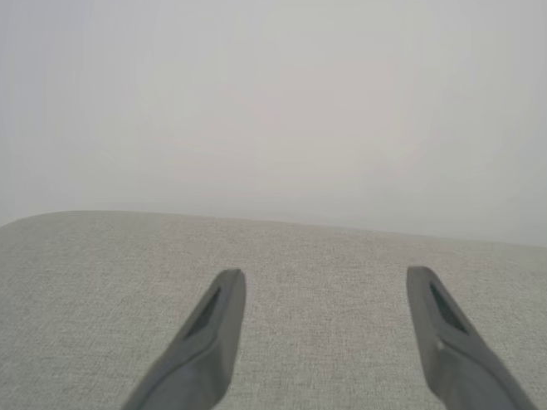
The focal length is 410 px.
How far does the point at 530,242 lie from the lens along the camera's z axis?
669 millimetres

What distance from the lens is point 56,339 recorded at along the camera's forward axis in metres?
0.308

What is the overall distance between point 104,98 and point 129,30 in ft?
0.361

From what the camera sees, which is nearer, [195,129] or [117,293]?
[117,293]

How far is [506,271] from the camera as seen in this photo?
391 millimetres

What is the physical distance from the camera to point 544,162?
0.606 m

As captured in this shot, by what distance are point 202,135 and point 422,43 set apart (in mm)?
352

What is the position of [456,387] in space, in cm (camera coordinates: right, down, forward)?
(3.4, 3.4, 7.2)

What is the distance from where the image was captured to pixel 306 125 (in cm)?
62.7

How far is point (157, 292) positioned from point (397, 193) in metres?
0.434

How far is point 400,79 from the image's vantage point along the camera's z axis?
0.580m

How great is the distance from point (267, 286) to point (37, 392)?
0.174 meters

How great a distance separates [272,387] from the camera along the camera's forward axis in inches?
10.33

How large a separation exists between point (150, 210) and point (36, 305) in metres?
0.379

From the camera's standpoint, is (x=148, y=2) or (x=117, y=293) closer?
(x=117, y=293)

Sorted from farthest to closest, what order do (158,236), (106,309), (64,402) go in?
1. (158,236)
2. (106,309)
3. (64,402)

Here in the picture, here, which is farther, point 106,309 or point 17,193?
point 17,193

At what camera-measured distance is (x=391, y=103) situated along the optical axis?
59.6cm

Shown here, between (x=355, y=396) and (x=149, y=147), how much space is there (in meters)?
0.528

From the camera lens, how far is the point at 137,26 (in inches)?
23.36

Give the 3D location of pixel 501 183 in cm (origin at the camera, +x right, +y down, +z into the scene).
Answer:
(37.6, -3.6, 63.0)

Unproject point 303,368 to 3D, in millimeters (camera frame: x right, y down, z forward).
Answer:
(20, 111, 275)

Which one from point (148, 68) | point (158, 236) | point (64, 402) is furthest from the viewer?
point (148, 68)
